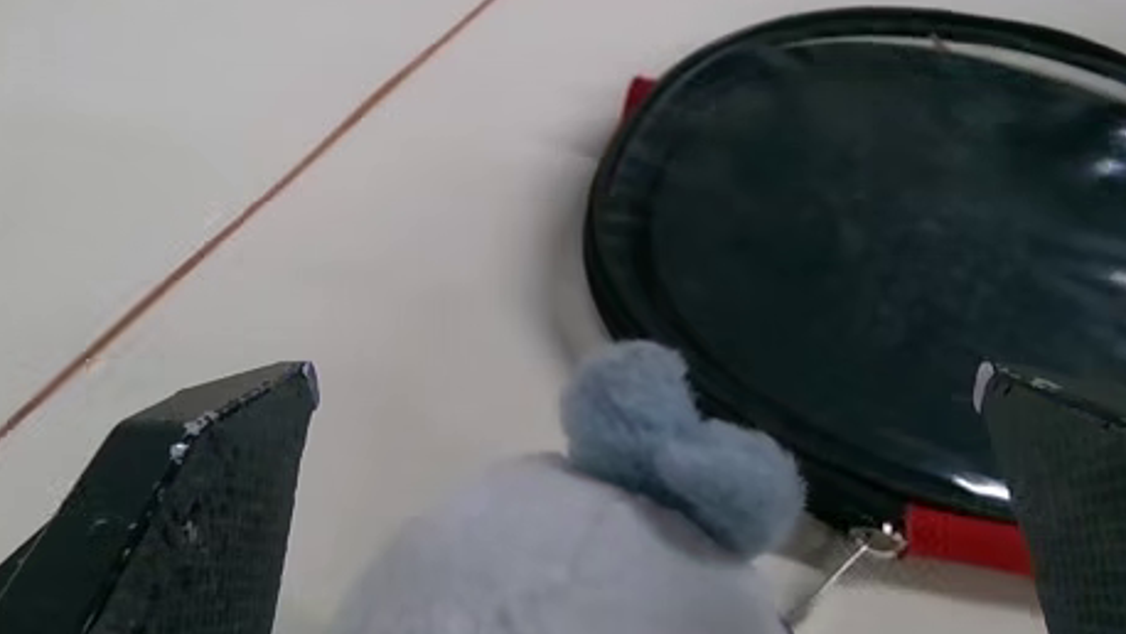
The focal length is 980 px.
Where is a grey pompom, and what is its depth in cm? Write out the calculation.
Position in the image: (637, 431)
Opposite edges: (574, 382), (803, 506)
Size in pixels = √((803 - 574)² + (506 - 382)²) = 260 px
Physical size ≈ 3.4 cm
Depth = focal length · physical size / size in pixels = 980 · 3.4 / 260 = 12.8 cm
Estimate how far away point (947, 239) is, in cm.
24.6
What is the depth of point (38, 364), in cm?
21.9
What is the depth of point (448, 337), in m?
0.227
